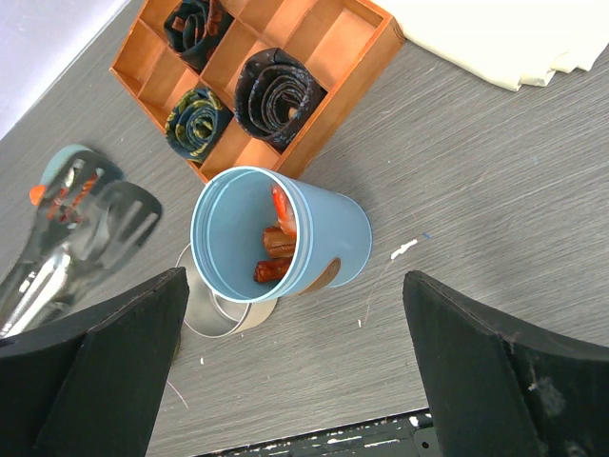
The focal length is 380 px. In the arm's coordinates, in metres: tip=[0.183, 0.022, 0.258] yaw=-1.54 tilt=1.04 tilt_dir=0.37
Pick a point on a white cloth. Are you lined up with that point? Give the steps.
White cloth: at (512, 43)
Spot straight below the gripper: (422, 268)
Offset right in the image: about 0.085 m
Offset up in the image: about 0.193 m
Image right, in the arm's axes = (cos(yaw), sin(yaw)) = (cos(-1.54), sin(-1.54)) = (0.031, -1.000)
Image up, in the arm's axes = (-sin(yaw), cos(yaw)) = (1.000, 0.031)
Move = offset right * image right + offset up * image up = 0.085 * (0.031, -1.000) + 0.193 * (1.000, 0.031) = (0.196, -0.079) m
Target = tip + move = (0.183, 0.022) + (0.196, -0.079) = (0.379, -0.057) m
Distance to move = sqrt(0.196^2 + (-0.079)^2) = 0.211 m
Lined up (within 0.02 m)? 0.211 >= 0.02, so no
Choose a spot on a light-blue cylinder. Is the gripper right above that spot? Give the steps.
Light-blue cylinder: at (233, 209)
Spot straight below the gripper: (422, 268)
Offset right in the image: about -0.139 m
Offset up in the image: about 0.051 m
Image right, in the arm's axes = (cos(yaw), sin(yaw)) = (cos(-1.54), sin(-1.54)) = (0.031, -1.000)
Image up, in the arm's axes = (-sin(yaw), cos(yaw)) = (1.000, 0.031)
Move = offset right * image right + offset up * image up = -0.139 * (0.031, -1.000) + 0.051 * (1.000, 0.031) = (0.047, 0.141) m
Target = tip + move = (0.183, 0.022) + (0.047, 0.141) = (0.230, 0.163) m
Distance to move = sqrt(0.047^2 + 0.141^2) = 0.149 m
Lined up (within 0.02 m)? 0.149 >= 0.02, so no
